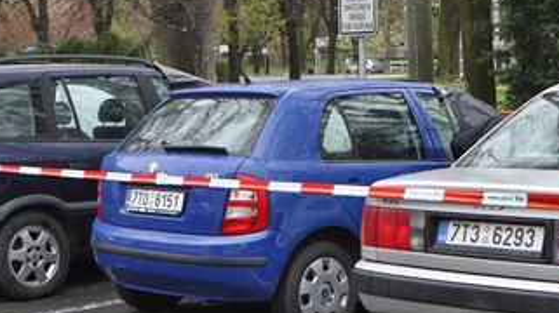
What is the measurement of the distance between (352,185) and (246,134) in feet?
2.48

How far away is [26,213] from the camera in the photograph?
881 cm

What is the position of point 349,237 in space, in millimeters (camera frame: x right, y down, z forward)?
(433, 505, 7466)

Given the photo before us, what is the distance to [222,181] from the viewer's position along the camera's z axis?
22.9ft

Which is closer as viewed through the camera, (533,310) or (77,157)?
(533,310)

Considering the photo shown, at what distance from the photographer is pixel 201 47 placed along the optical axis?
18.5m

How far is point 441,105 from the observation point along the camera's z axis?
27.5ft

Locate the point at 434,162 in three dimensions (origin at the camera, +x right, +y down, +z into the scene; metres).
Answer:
(1.03, 0.04, 8.03)

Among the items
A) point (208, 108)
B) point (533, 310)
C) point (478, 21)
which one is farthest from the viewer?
point (478, 21)

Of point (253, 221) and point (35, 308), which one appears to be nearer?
point (253, 221)

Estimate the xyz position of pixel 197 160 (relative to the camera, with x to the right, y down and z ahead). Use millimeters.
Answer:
(-495, 26, 7195)

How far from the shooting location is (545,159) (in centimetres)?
602

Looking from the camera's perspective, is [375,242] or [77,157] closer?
[375,242]

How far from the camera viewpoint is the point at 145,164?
7446 millimetres

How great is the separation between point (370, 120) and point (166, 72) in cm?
388

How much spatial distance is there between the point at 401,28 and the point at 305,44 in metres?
6.34

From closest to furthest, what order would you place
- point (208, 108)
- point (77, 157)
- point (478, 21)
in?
point (208, 108)
point (77, 157)
point (478, 21)

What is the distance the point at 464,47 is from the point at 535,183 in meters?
15.4

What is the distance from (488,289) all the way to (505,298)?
0.10 meters

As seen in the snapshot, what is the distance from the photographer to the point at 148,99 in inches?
390

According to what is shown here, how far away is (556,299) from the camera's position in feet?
16.8

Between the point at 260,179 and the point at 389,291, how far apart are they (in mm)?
1493

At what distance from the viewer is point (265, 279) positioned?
6.95 m
